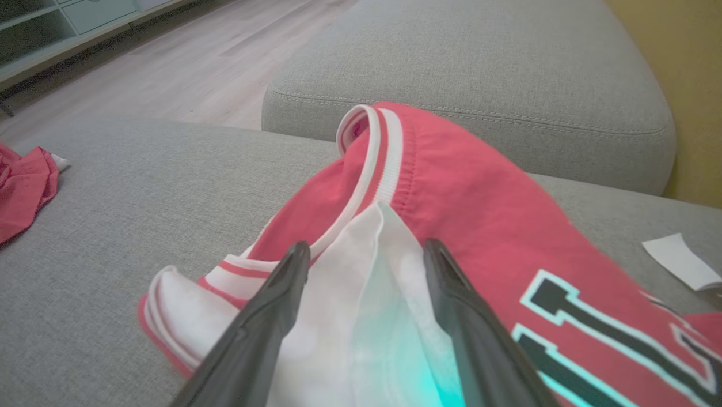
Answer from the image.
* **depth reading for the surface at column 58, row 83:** 1559 mm
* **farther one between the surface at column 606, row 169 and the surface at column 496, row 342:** the surface at column 606, row 169
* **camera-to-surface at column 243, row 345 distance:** 65 mm
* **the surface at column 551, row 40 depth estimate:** 393 mm
